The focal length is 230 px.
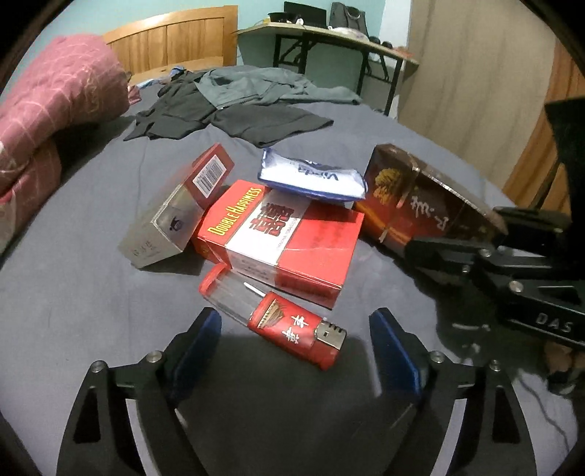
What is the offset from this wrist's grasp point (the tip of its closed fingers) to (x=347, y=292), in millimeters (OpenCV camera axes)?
(32, -12, 8)

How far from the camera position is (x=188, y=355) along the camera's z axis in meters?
0.07

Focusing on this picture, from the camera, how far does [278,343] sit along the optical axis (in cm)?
11.0

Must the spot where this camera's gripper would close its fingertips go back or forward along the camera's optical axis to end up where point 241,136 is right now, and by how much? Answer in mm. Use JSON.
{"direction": "forward", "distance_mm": 127}

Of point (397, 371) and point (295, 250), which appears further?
point (295, 250)

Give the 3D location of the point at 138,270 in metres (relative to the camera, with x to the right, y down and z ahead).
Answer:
(-0.109, 0.011, 0.132)

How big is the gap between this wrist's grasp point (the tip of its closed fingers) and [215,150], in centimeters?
12.3

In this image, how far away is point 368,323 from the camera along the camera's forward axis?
12.7 cm

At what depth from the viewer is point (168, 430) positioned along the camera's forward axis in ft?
0.12

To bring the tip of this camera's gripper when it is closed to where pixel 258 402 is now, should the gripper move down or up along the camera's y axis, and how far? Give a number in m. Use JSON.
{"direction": "down", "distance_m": 0.039}

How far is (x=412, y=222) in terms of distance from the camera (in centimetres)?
13.4

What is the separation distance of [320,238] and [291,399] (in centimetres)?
9.0

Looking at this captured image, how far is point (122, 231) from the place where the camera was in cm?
15.0

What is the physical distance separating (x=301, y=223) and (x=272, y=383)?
0.301ft

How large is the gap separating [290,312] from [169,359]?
6.5 centimetres

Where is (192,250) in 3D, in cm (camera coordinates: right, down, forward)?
(-7.2, -0.3, 14.9)

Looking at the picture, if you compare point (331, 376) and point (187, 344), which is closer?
point (187, 344)

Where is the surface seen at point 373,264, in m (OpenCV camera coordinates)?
(0.054, 0.006, 0.153)

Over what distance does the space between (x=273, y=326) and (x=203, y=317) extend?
0.04 m

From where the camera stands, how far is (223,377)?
0.339 ft

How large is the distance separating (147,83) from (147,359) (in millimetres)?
1285

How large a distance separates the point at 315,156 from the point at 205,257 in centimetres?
16.8

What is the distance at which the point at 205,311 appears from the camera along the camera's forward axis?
10.1 cm

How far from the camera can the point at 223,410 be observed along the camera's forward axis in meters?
0.09

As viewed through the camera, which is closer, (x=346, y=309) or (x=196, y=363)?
(x=196, y=363)
